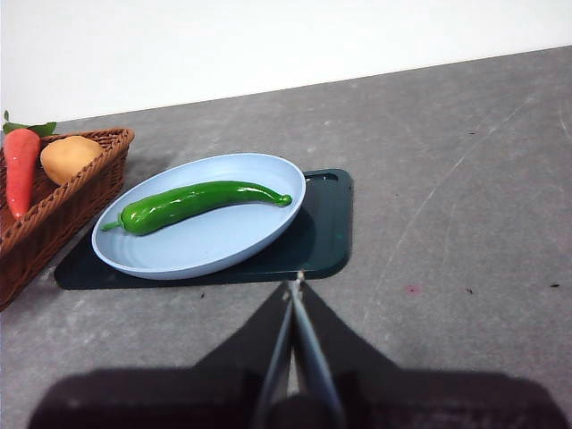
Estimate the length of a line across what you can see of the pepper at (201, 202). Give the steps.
Real span: about 14.6 cm
Edge pixels: (117, 220), (269, 189)
Apparent span = sqrt((269 - 117)^2 + (220 - 189)^2) = 155 px
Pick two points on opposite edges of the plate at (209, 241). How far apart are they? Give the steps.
Real span: about 18.9 cm
Edge pixels: (94, 249), (305, 186)
Apparent span = sqrt((305 - 94)^2 + (249 - 186)^2) = 220 px
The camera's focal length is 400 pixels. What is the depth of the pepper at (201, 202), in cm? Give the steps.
Depth = focal length * real span / apparent span = 400 * 14.6 / 155 = 37.7 cm
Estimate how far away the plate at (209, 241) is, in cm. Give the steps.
Depth = focal length * real span / apparent span = 400 * 18.9 / 220 = 34.4 cm
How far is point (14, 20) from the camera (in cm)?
71.6
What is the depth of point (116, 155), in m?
0.455
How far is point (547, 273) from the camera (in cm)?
27.0
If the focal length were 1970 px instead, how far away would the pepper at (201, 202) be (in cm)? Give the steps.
Depth = focal length * real span / apparent span = 1970 * 14.6 / 155 = 185.6 cm
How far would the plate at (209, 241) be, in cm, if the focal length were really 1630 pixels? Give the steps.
Depth = focal length * real span / apparent span = 1630 * 18.9 / 220 = 140.0 cm
